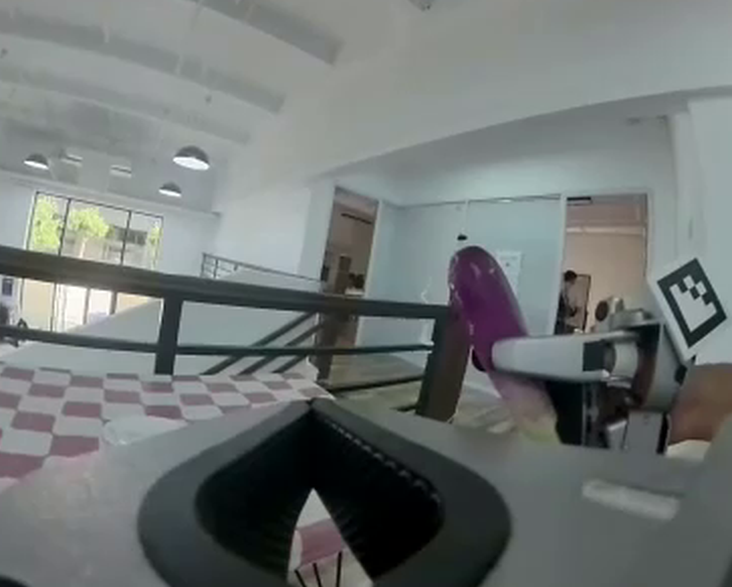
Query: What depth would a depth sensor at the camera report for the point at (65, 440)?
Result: Approx. 0.36 m
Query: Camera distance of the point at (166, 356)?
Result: Approx. 0.82 m
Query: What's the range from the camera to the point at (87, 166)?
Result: Approx. 3.98 m
